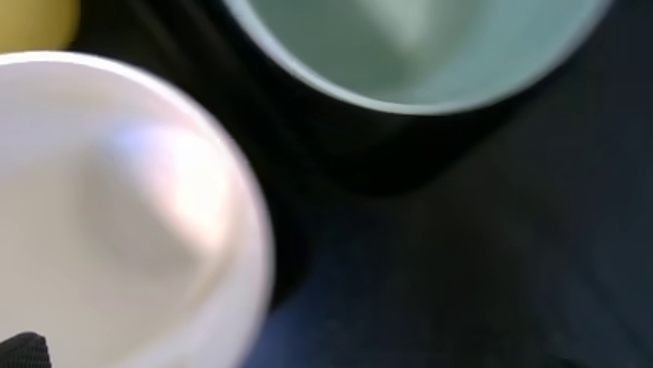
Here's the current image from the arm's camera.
Which is farther away in this picture, the surface at (83, 17) or the surface at (649, 180)? -> surface at (649, 180)
How far is the surface at (551, 171) from me, looking through this camera? In mm, please. Just the number. -> 180
How far does the camera sit from the surface at (337, 365)? In mm, please. Just the number. -> 180
camera to the surface at (424, 295) distance pls
In mm, please. Just the number. -> 180
How far is the surface at (337, 365) from the surface at (444, 197)? In mm, please. Just the number. -> 71
Please tell me the depth of the surface at (444, 197) as seen from the camera. In mm, please. Just the number. -> 177
Not the pixel distance, the real one: how far is the surface at (83, 17) from the surface at (649, 180)? In mm, please. Just the number. -> 202
